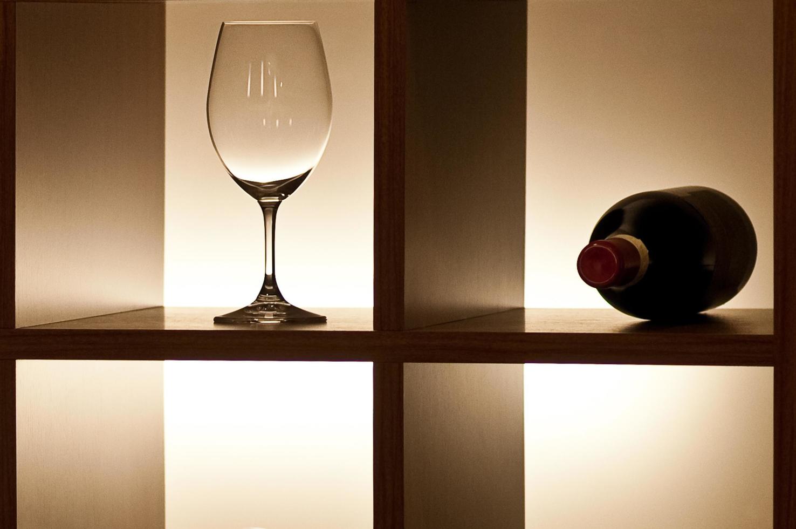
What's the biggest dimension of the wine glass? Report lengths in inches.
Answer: My estimate is 7.2 in.
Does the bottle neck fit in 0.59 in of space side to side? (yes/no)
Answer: No.
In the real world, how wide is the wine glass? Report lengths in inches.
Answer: Looks like 2.9 in.
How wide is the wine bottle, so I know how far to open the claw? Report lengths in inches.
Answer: I'd put it at 3.1 in.
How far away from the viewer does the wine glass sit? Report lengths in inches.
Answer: Looks like 32.6 in.
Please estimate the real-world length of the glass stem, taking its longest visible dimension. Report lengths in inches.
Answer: Around 2.5 in long.
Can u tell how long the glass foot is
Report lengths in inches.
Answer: It measures roughly 2.7 in.
